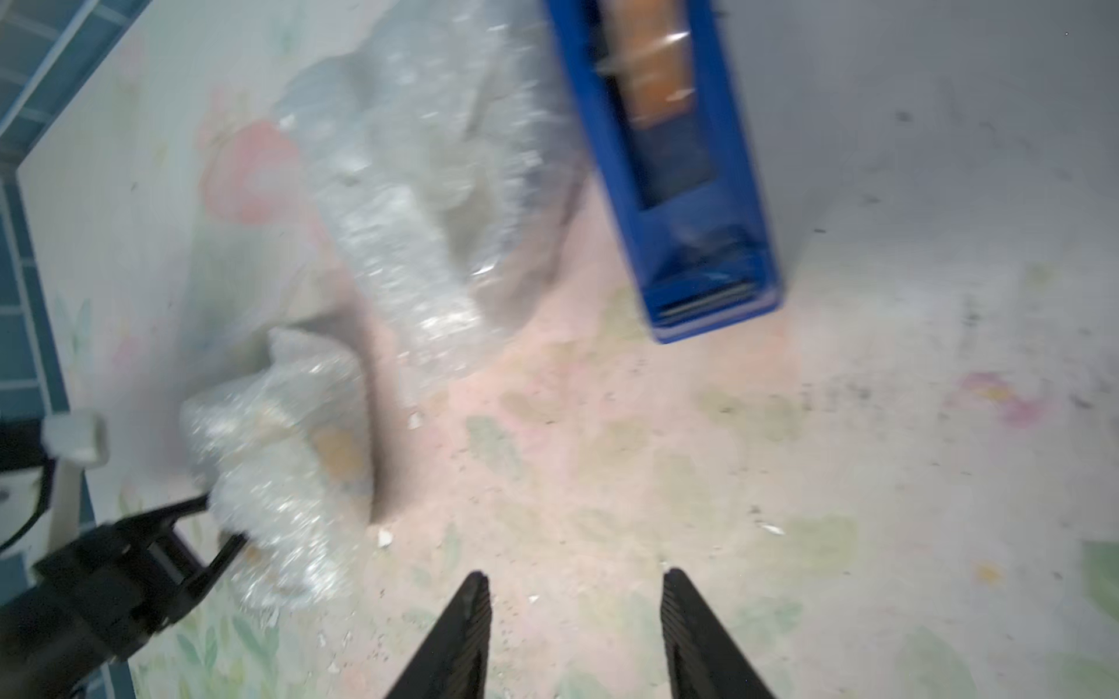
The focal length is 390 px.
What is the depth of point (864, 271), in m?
0.18
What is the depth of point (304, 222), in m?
0.32
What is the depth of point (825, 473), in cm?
18.8
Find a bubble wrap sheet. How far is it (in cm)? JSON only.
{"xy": [277, 430], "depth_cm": 24.8}
